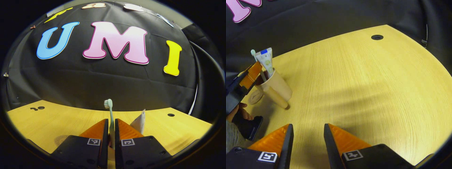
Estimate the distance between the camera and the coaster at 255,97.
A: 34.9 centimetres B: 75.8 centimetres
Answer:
A: 34.9 centimetres
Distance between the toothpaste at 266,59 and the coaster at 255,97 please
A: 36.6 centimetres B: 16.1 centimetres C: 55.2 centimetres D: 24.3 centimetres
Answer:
D: 24.3 centimetres
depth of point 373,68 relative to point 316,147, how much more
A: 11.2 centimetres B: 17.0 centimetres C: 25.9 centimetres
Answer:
A: 11.2 centimetres
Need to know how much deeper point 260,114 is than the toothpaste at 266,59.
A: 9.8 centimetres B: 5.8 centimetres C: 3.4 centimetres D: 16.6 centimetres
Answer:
B: 5.8 centimetres
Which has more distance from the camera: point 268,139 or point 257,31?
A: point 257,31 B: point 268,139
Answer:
A: point 257,31
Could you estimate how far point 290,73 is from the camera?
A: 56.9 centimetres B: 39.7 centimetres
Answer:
B: 39.7 centimetres
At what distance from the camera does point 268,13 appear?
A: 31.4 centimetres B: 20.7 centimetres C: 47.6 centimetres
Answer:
A: 31.4 centimetres
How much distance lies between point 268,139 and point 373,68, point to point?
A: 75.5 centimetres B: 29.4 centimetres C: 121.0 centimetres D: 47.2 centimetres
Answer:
B: 29.4 centimetres
